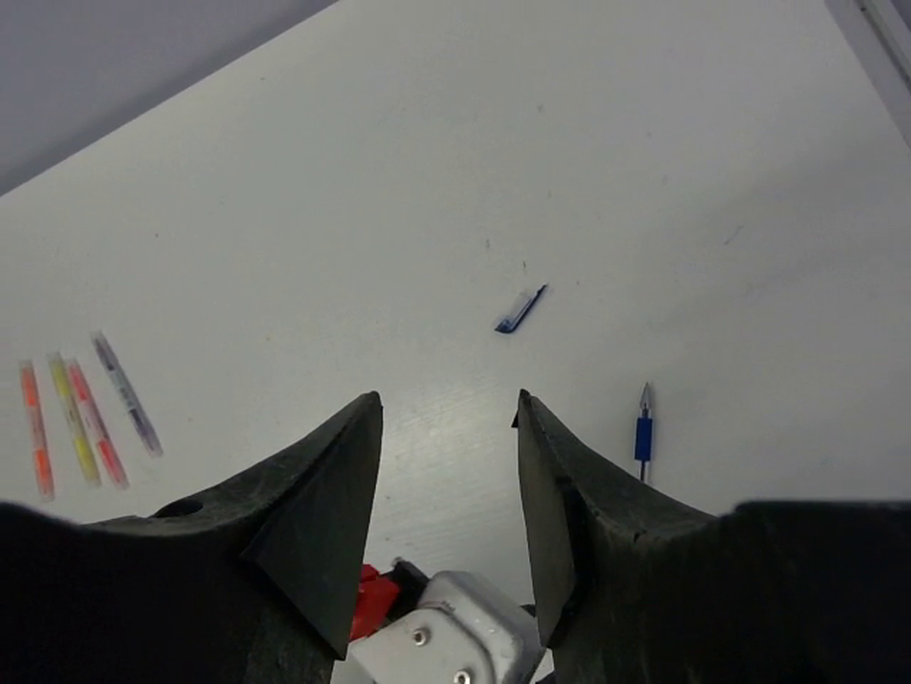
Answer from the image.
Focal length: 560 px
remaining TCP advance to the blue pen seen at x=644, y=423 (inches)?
4.8 inches
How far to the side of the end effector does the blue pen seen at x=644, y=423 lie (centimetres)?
right 12.7 centimetres
